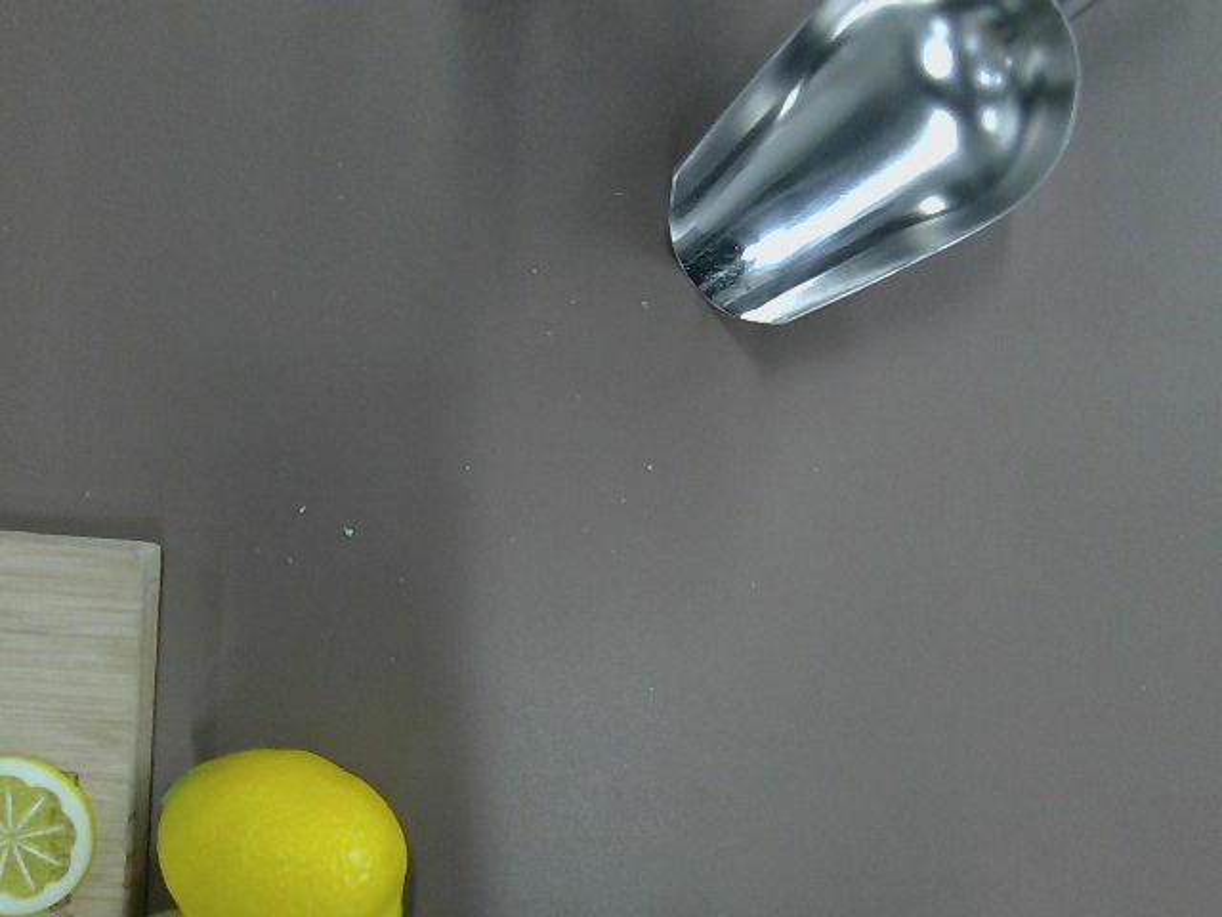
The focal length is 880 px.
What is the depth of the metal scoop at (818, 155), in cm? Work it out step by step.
Physical size ≈ 15.0 cm
Endpoints: (669, 228), (1072, 34)
Size in the image = √((1072 - 669)² + (228 - 34)²) = 447 px
Distance = focal length × physical size / size in the image = 880 × 15.0 / 447 = 29.5 cm
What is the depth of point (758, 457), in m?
0.346
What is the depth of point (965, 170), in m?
0.316
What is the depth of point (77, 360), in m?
0.336
